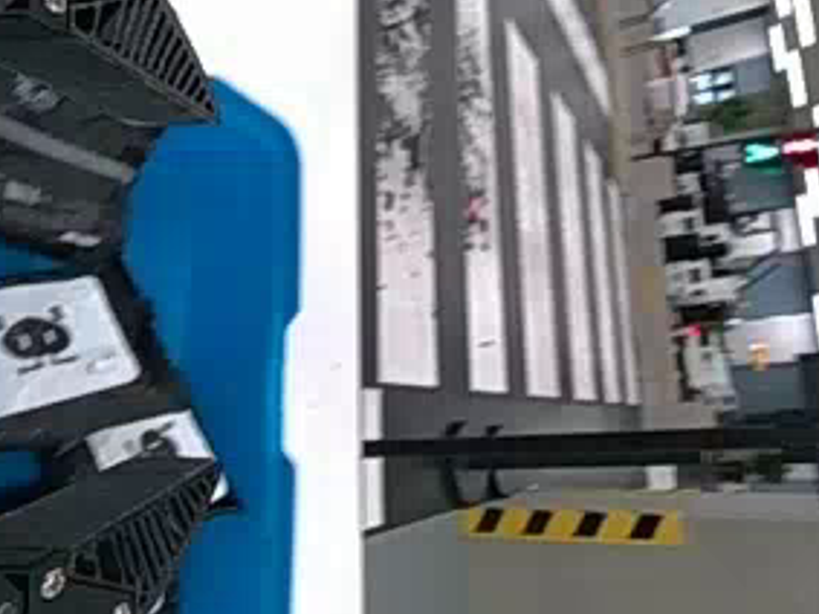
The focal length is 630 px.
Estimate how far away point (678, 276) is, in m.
6.53
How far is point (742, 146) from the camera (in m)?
6.33
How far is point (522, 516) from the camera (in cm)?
230.4
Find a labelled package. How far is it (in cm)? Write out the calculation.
Position in the image: (44, 369)
Opposite edges: (19, 279), (53, 447)
Apparent size = sqrt((53 - 19)^2 + (447 - 279)^2) = 171 px
Real size: about 7.2 cm
Distance = focal length * real size / apparent size = 630 * 7.2 / 171 = 26.5 cm
